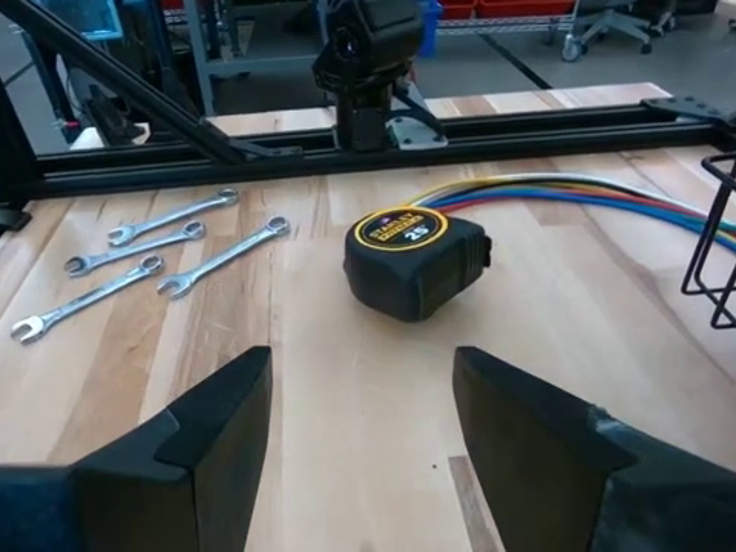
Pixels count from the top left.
Give the horizontal offset in the image from the fingertips to the thin silver wrench at (82, 262). (Unit: inches) Number only. Count right as positive.
=> -8.4
How far in front of the tool tip does the thin silver wrench at (82, 262) sit along the approach axis, ignoring sideways offset? (Unit: inches) Number only.
=> 11.9
